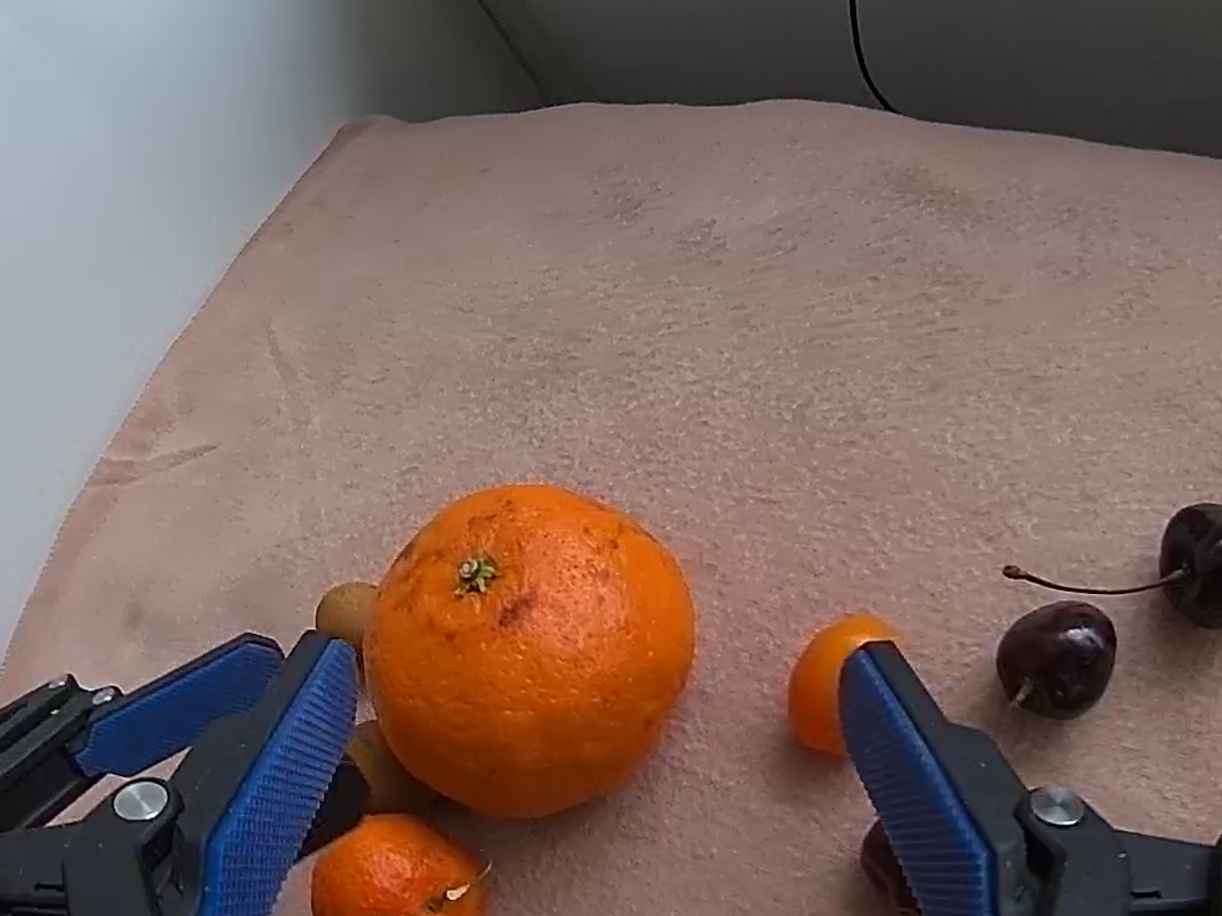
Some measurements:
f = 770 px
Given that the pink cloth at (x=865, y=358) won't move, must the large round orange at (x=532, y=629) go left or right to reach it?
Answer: right
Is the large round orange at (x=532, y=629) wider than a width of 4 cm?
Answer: yes
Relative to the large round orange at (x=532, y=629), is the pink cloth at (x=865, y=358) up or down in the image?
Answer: up
